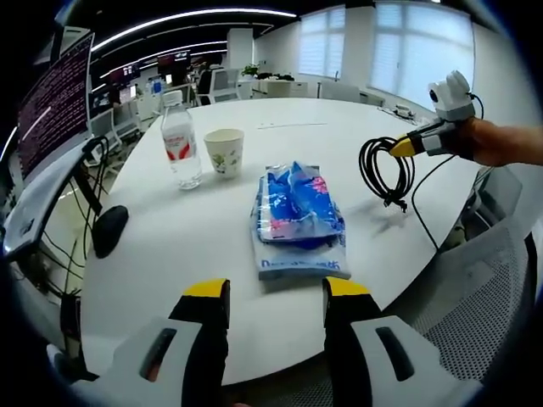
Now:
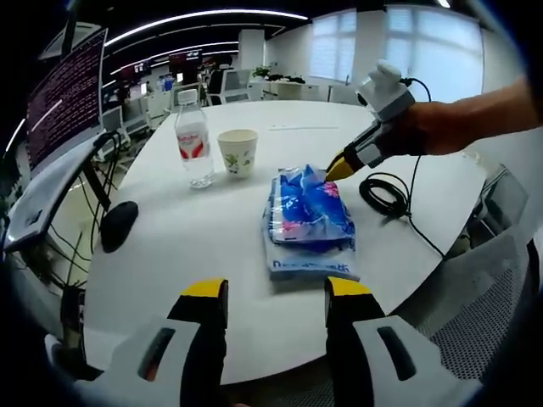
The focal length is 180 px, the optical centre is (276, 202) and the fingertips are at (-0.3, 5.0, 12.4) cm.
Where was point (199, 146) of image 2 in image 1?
[186, 147]
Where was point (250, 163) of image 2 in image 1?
[237, 162]
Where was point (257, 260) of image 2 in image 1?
[245, 260]
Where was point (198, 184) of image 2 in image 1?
[187, 185]
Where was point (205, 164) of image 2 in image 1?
[193, 165]
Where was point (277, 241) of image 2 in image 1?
[265, 240]
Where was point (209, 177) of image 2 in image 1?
[197, 178]
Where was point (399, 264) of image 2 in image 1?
[392, 259]
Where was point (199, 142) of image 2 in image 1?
[186, 144]
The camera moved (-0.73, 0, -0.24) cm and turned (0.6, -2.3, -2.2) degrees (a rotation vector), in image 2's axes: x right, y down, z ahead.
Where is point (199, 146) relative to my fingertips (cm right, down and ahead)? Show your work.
In image 1: (186, 147)
Lens distortion: too large to triangulate
Estimated depth ~ 26.0 cm
Right of the camera ~ -12.3 cm
Down from the camera ~ -9.0 cm
Offset = (right, down, depth) - fingertips = (-12.3, -9.0, 26.0) - (-0.3, 5.0, 12.4) = (-12.0, -14.0, 13.6) cm
Between the fingers? no
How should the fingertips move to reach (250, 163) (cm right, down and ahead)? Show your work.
In image 1: (237, 162)
Lens distortion: small
Without the rotation = (237, 162) rotated by (-0.6, 2.3, 2.2) degrees = (246, 163)
Disparity in x = 246 - 250 = -4 px, too small to triangulate
Estimated depth ~ 32.2 cm
Right of the camera ~ -4.8 cm
Down from the camera ~ -7.2 cm
Offset = (right, down, depth) - fingertips = (-4.8, -7.2, 32.2) - (-0.3, 5.0, 12.4) = (-4.5, -12.2, 19.8) cm
Between the fingers? no
